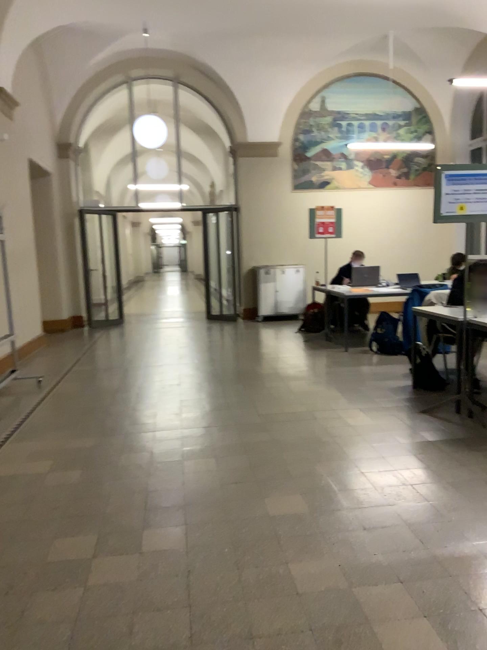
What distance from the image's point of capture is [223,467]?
317 centimetres

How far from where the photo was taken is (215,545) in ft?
7.64

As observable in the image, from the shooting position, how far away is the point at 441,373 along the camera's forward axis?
182 inches

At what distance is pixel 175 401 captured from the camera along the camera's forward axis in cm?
453

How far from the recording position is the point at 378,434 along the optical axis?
3643 mm

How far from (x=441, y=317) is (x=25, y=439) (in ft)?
10.6

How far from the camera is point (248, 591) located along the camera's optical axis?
6.57ft

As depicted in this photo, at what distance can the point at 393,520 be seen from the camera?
2488 mm

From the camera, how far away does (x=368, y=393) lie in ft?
15.1

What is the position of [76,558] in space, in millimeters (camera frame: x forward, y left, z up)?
(2285, 702, -1015)

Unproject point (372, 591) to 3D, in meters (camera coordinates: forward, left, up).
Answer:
(1.98, -0.48, -1.00)

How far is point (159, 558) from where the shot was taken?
2.25 meters

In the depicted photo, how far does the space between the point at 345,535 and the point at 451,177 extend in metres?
2.60

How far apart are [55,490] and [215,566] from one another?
3.91 ft

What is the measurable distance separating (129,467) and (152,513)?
614 mm

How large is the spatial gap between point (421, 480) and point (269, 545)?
1.05 metres

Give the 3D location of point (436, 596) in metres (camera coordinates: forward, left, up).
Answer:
(1.95, -0.70, -1.00)
